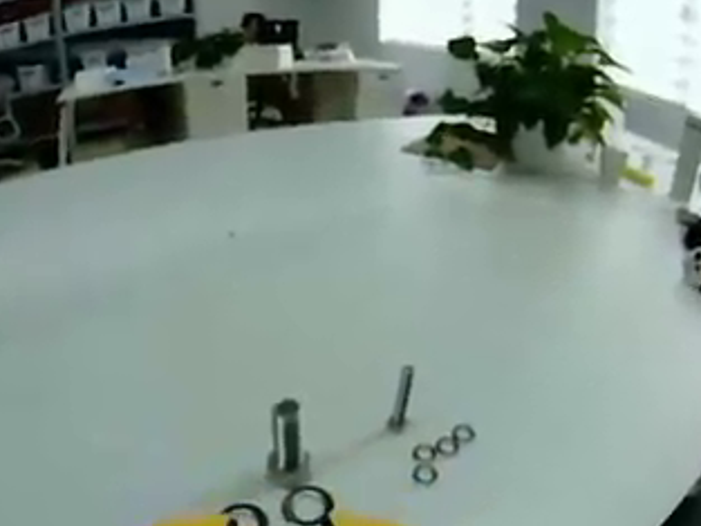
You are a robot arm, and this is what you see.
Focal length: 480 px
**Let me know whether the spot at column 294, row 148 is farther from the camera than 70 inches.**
no

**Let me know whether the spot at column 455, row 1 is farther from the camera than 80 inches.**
yes

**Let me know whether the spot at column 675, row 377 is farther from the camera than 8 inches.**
yes

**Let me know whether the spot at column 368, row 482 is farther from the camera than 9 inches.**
yes

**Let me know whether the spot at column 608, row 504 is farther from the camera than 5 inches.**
yes

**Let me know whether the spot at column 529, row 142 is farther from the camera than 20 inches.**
yes

